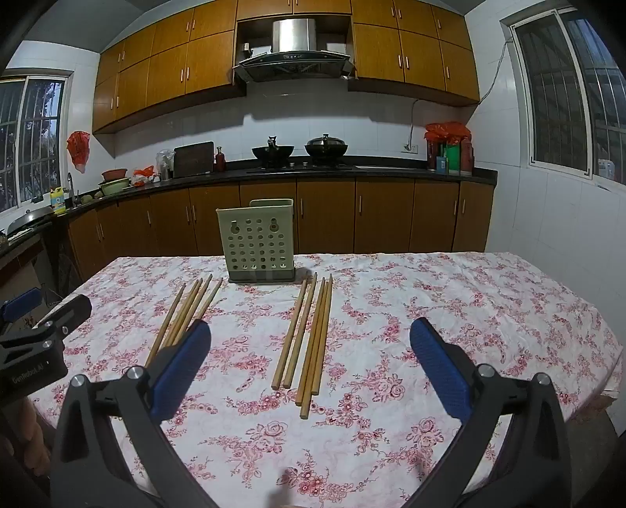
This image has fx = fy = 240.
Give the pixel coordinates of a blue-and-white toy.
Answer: No blue-and-white toy in view, so I can't say.
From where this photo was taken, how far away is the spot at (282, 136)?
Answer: 1.84 m
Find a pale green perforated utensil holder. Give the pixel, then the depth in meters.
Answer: (256, 240), 0.41 m
